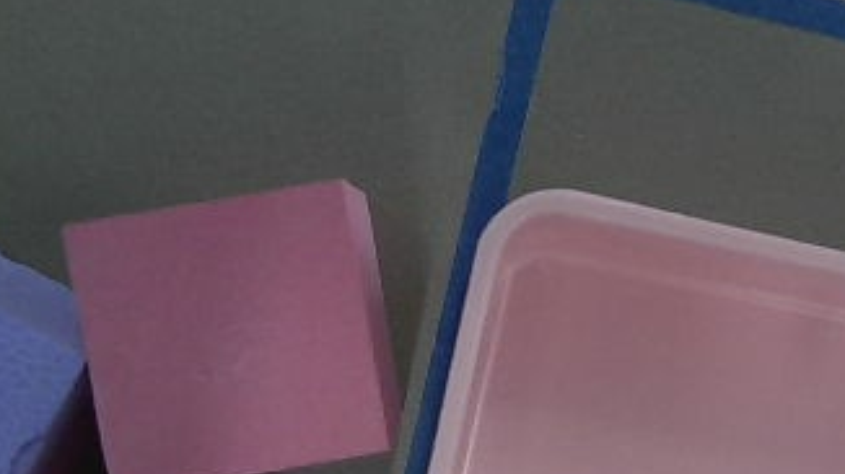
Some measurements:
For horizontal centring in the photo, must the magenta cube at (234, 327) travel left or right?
Right
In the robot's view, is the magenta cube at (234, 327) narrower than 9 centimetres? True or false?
True
